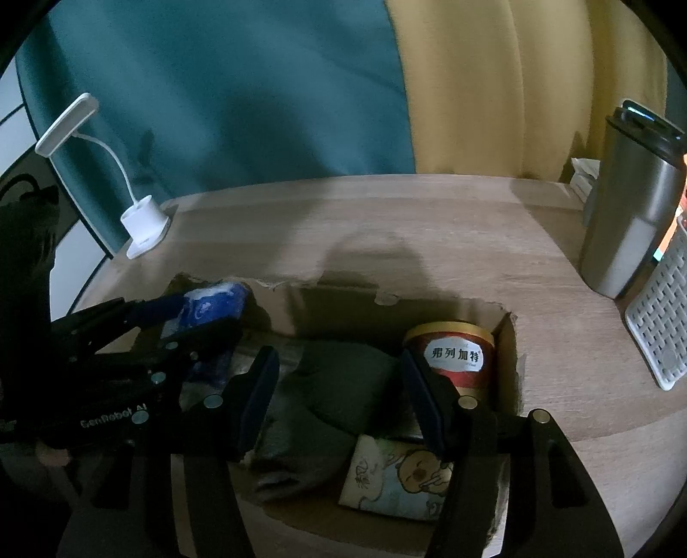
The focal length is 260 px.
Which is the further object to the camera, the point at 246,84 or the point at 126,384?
the point at 246,84

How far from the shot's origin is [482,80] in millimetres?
211

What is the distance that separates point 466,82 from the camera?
8.75 inches

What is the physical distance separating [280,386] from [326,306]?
6.4 cm

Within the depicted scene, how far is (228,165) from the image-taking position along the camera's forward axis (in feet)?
1.429

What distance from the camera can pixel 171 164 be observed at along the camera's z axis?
17.40 inches

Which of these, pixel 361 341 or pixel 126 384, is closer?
pixel 126 384

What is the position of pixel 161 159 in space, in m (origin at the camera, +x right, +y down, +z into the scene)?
(-0.380, -0.259, 0.427)

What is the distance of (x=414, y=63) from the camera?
0.226 m

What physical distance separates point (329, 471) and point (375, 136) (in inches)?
15.10

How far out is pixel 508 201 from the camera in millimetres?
278

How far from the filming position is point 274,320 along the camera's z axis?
0.195m

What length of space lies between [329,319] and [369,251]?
0.408 ft

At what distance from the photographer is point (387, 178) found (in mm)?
371

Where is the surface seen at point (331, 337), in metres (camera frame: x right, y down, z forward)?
(-0.005, 0.040, 0.183)

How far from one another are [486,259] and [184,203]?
0.589 m

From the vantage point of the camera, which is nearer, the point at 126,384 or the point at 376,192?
the point at 126,384

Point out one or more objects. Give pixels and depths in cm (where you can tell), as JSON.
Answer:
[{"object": "steel tumbler", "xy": [623, 215]}, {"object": "white perforated basket", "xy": [661, 322]}, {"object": "torn cardboard box", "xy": [511, 344], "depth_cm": 10.8}, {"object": "gold lid", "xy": [451, 328], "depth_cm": 12.6}, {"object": "cartoon-printed packet", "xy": [399, 481], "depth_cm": 10.6}, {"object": "wooden table", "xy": [387, 223], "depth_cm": 29.8}]
